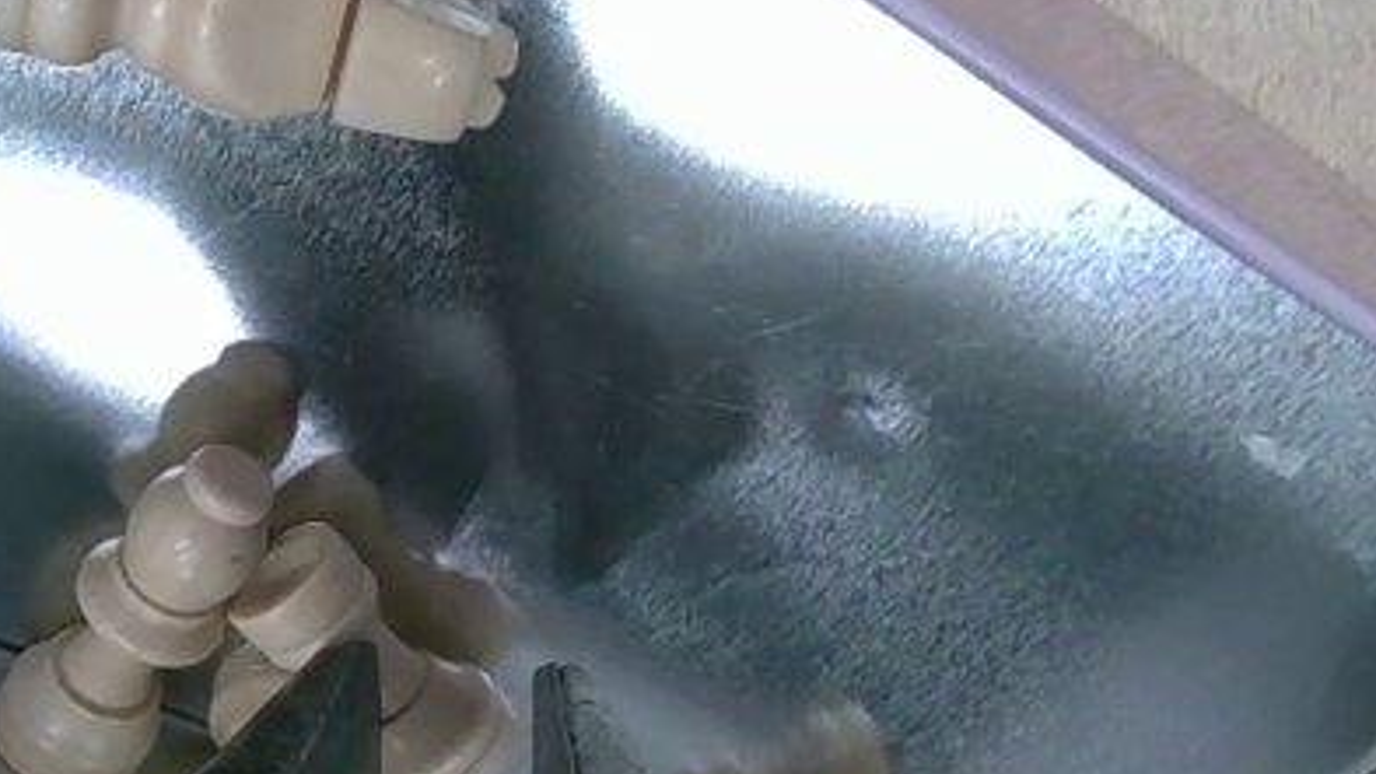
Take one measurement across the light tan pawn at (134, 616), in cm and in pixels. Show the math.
Real size ≈ 1.4 cm
Opposite edges: (78, 579), (201, 661)
Size in the image = √((201 - 78)² + (661 - 579)²) = 148 px
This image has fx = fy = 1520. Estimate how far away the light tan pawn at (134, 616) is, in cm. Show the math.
Distance from the camera = focal length × real size / size in the image = 1520 × 1.4 / 148 = 14.4 cm
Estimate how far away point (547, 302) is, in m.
0.142
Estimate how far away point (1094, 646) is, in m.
0.170
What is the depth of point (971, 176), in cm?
13.6
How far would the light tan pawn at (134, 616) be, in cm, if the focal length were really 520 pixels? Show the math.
Distance from the camera = focal length × real size / size in the image = 520 × 1.4 / 148 = 4.9 cm
